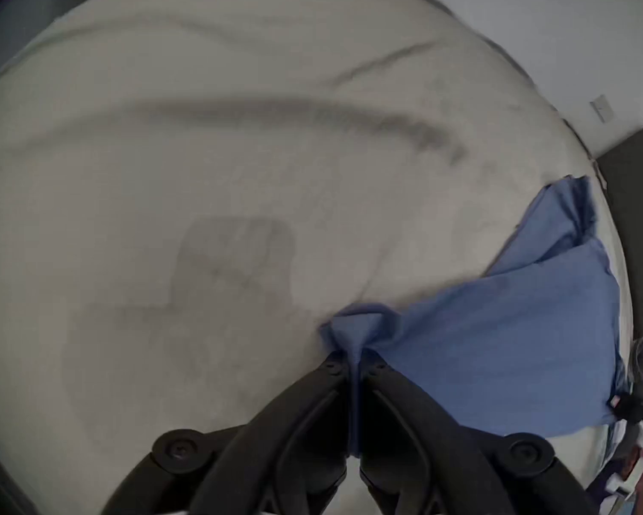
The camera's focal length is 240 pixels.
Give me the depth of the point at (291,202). 11.4 centimetres.
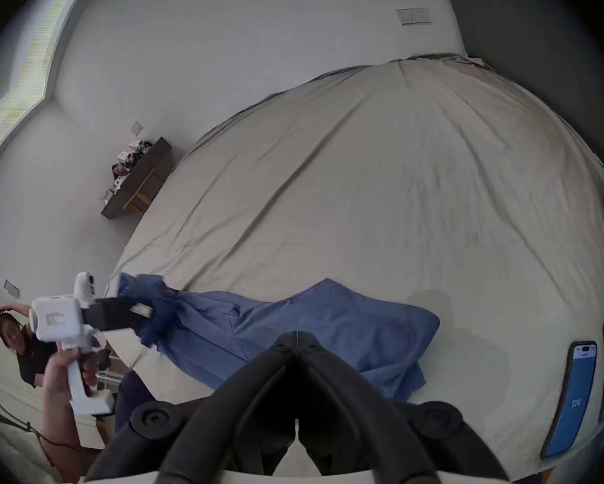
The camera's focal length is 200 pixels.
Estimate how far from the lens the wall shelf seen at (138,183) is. 119.5 centimetres.
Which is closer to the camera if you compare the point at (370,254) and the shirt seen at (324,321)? The shirt seen at (324,321).
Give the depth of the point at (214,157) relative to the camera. 82.9 centimetres.
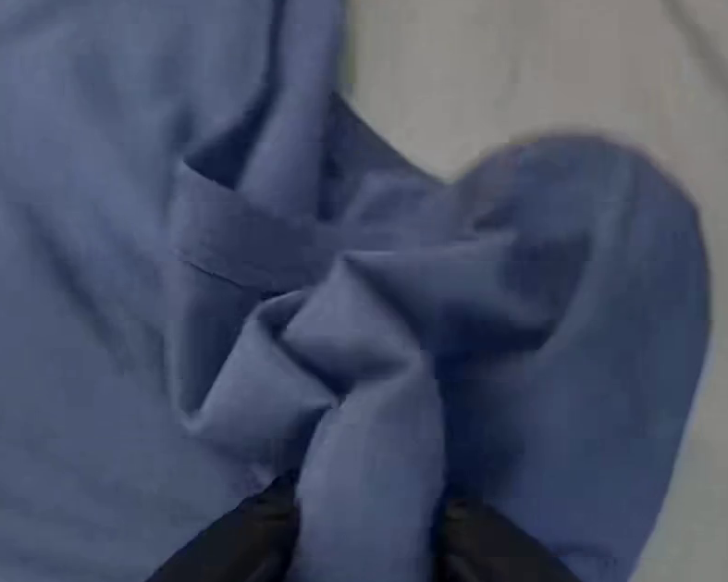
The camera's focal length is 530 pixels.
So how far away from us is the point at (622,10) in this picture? 14.1 centimetres.
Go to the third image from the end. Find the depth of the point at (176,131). 10.7 centimetres.
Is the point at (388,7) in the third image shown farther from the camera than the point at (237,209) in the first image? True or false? True.
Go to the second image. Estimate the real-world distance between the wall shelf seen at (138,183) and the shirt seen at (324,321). 168.4 centimetres.
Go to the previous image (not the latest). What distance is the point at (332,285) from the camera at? 26.0 centimetres.
